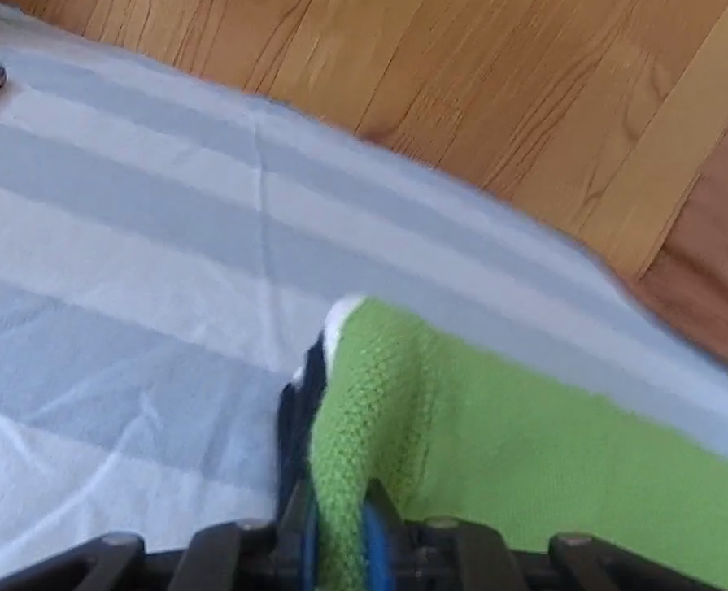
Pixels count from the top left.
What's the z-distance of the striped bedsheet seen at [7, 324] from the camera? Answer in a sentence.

The distance from the camera to the striped bedsheet seen at [7, 324] is 188 mm.

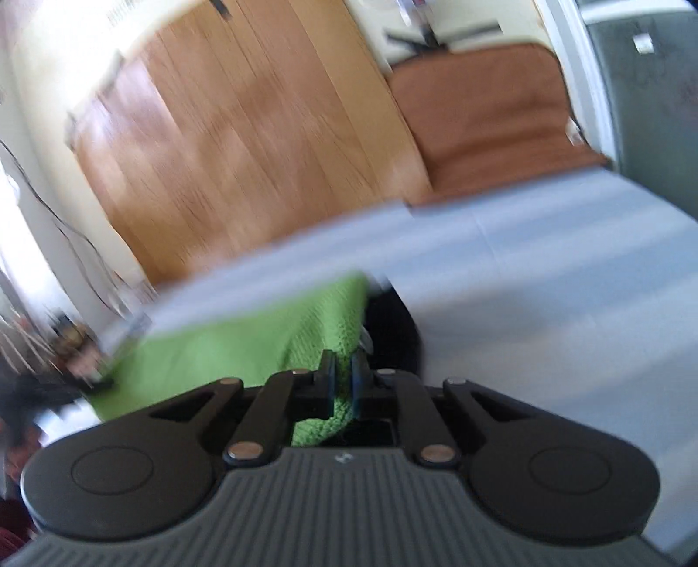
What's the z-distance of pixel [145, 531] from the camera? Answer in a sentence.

The distance from the camera to pixel [145, 531] is 32 mm.

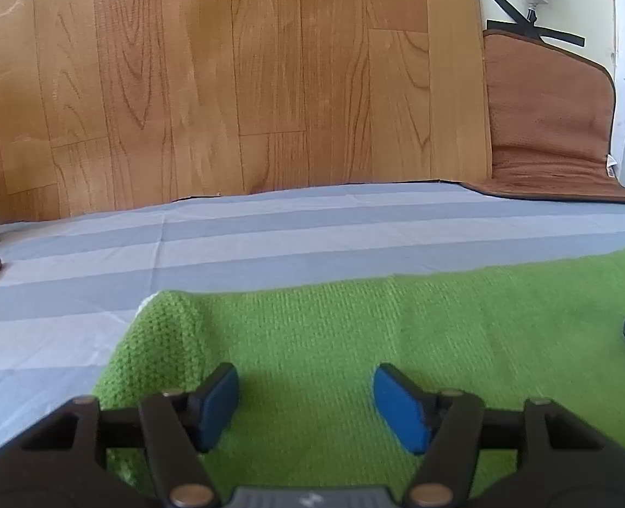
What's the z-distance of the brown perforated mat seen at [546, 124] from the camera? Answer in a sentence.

The distance from the camera to the brown perforated mat seen at [546, 124] is 558 mm.

